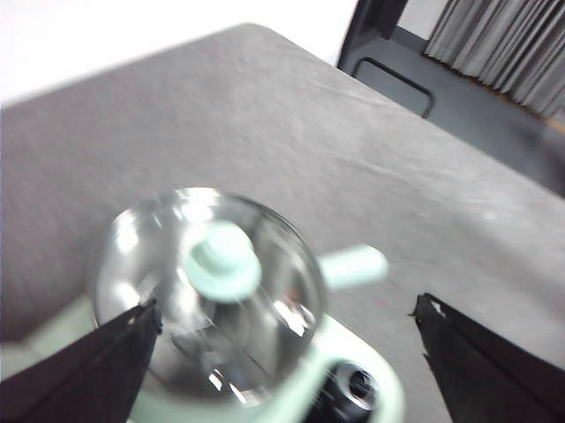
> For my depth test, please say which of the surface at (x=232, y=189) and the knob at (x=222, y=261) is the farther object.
the surface at (x=232, y=189)
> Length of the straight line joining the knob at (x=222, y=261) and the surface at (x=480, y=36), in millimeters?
roughly 3326 millimeters
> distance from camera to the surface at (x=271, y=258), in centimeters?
roughly 30 centimeters
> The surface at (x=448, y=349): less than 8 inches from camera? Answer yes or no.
yes
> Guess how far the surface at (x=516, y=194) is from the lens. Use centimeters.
roughly 72 centimeters
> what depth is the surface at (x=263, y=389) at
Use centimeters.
roughly 23 centimeters
